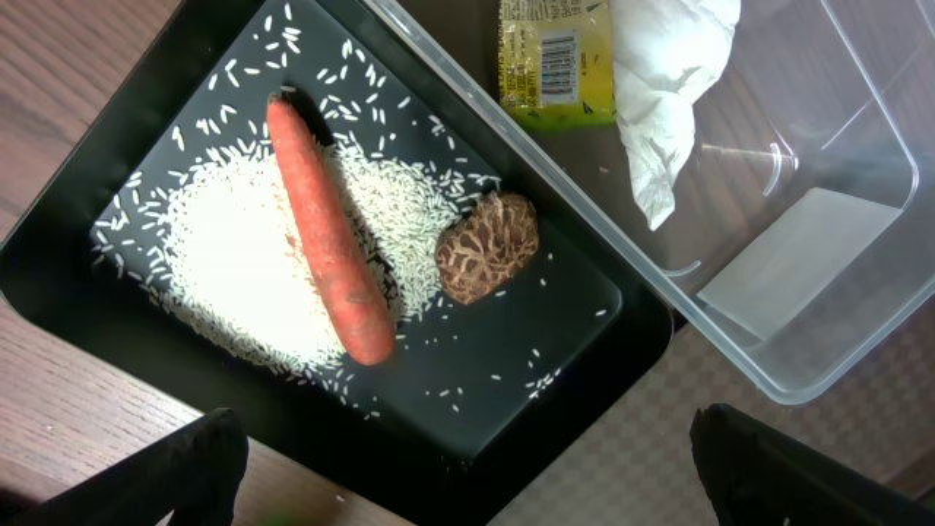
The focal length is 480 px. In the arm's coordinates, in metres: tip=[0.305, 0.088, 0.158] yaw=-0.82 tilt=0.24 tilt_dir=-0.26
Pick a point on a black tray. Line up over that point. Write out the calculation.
Black tray: pixel (440, 462)
Going straight down, the gripper lands at: (404, 226)
Offset right in the picture ~ 0.018 m
Offset up in the picture ~ -0.160 m
Picture right, in the arm's axes = (cos(yaw), sin(yaw)) = (cos(-0.82), sin(-0.82)) = (0.682, -0.731)
Picture up, in the arm's axes = (-sin(yaw), cos(yaw)) = (0.731, 0.682)
Move = offset right * picture right + offset up * picture up = 0.018 * (0.682, -0.731) + (-0.160) * (0.731, 0.682) = (-0.105, -0.122) m
Target = tip + move = (0.305, 0.088) + (-0.105, -0.122) = (0.200, -0.034) m
Distance to move = sqrt((-0.105)**2 + (-0.122)**2) = 0.161 m
Lined up to begin with (within 0.02 m)? 0.161 >= 0.02, so no
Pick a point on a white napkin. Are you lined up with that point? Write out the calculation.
White napkin: pixel (674, 34)
Going straight down, the gripper lands at: (404, 226)
Offset right in the picture ~ 0.124 m
Offset up in the picture ~ 0.093 m
Picture right, in the arm's axes = (cos(yaw), sin(yaw)) = (cos(-0.82), sin(-0.82)) = (0.682, -0.731)
Picture up, in the arm's axes = (-sin(yaw), cos(yaw)) = (0.731, 0.682)
Move = offset right * picture right + offset up * picture up = 0.124 * (0.682, -0.731) + 0.093 * (0.731, 0.682) = (0.153, -0.027) m
Target = tip + move = (0.305, 0.088) + (0.153, -0.027) = (0.458, 0.061) m
Distance to move = sqrt(0.153**2 + (-0.027)**2) = 0.155 m
Lined up (within 0.02 m)? 0.155 >= 0.02, so no
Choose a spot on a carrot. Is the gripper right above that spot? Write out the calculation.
Carrot: pixel (352, 298)
Going straight down, the gripper lands at: (404, 226)
Offset right in the picture ~ -0.029 m
Offset up in the picture ~ -0.028 m
Picture right, in the arm's axes = (cos(yaw), sin(yaw)) = (cos(-0.82), sin(-0.82)) = (0.682, -0.731)
Picture up, in the arm's axes = (-sin(yaw), cos(yaw)) = (0.731, 0.682)
Move = offset right * picture right + offset up * picture up = -0.029 * (0.682, -0.731) + (-0.028) * (0.731, 0.682) = (-0.040, 0.002) m
Target = tip + move = (0.305, 0.088) + (-0.040, 0.002) = (0.265, 0.090) m
Distance to move = sqrt((-0.040)**2 + 0.002**2) = 0.040 m
Lined up (within 0.02 m)? 0.040 >= 0.02, so no
